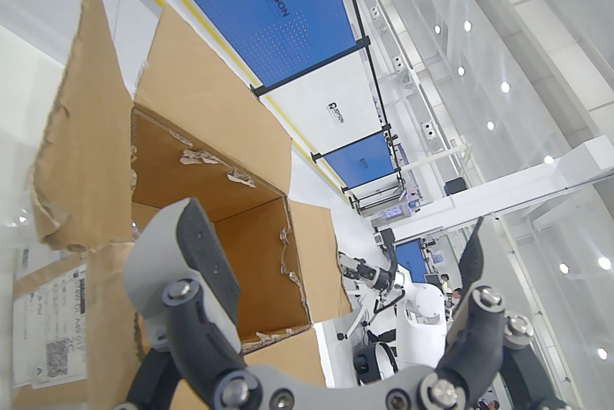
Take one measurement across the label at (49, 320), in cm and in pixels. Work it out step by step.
Actual size ≈ 7.9 cm
Edge pixels: (49, 282), (49, 385)
Apparent size = 385 - 282 = 103 px
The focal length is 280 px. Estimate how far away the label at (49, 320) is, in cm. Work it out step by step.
Distance from the camera = focal length * actual size / apparent size = 280 * 7.9 / 103 = 21.5 cm
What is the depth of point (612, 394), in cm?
480.7
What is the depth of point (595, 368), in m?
5.162
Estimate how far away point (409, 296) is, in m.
0.642
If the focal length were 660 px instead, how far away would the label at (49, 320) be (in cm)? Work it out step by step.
Distance from the camera = focal length * actual size / apparent size = 660 * 7.9 / 103 = 50.6 cm
